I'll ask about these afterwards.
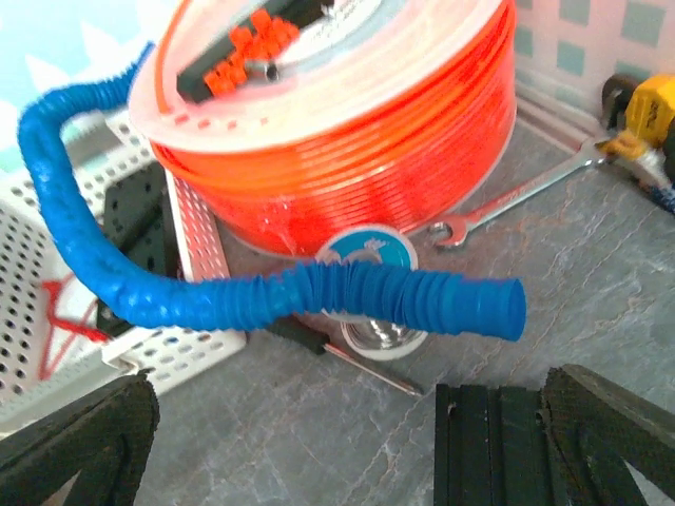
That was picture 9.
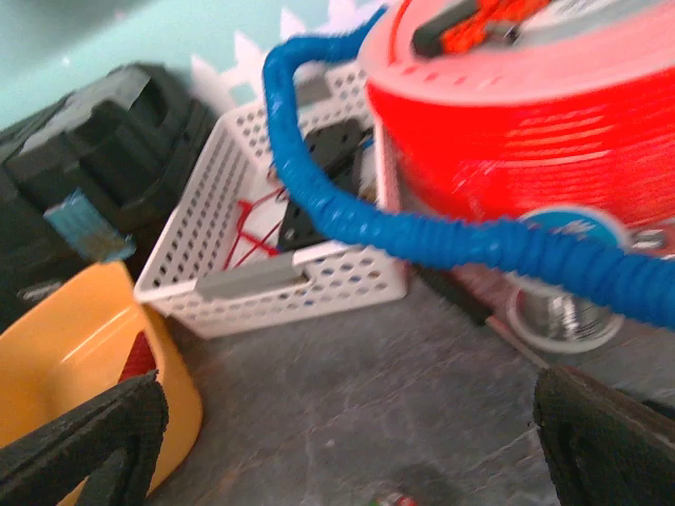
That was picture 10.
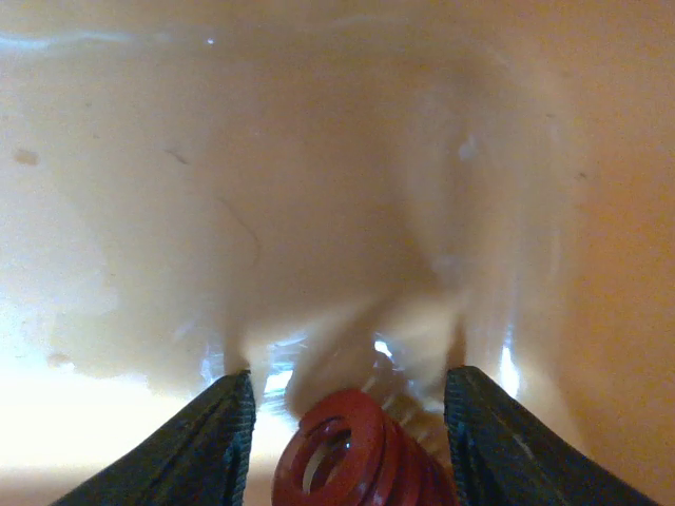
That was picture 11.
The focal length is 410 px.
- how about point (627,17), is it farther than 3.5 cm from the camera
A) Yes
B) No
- A) Yes
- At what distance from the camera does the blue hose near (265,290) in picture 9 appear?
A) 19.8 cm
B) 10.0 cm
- A) 19.8 cm
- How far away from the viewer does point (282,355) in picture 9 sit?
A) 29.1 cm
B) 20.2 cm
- A) 29.1 cm
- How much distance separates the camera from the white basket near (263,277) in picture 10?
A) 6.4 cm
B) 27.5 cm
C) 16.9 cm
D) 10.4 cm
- B) 27.5 cm
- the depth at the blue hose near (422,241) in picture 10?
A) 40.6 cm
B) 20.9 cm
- B) 20.9 cm
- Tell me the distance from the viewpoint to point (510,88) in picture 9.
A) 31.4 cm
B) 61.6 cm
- A) 31.4 cm
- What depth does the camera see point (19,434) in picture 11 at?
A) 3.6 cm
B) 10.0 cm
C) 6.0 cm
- B) 10.0 cm
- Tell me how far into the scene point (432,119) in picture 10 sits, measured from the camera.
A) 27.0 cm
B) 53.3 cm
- A) 27.0 cm
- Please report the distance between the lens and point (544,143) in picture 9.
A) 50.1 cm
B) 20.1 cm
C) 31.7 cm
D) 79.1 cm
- C) 31.7 cm
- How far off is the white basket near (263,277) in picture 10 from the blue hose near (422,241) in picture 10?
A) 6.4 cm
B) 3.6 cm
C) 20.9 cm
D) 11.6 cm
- D) 11.6 cm
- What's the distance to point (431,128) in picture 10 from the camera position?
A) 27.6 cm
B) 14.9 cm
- A) 27.6 cm
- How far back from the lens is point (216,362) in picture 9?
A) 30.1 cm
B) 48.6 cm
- A) 30.1 cm
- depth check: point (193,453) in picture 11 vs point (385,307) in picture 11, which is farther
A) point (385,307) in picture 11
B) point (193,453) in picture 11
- A) point (385,307) in picture 11
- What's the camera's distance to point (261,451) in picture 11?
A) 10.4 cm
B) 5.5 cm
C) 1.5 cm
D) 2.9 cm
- A) 10.4 cm
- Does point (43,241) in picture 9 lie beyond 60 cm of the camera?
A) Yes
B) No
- B) No
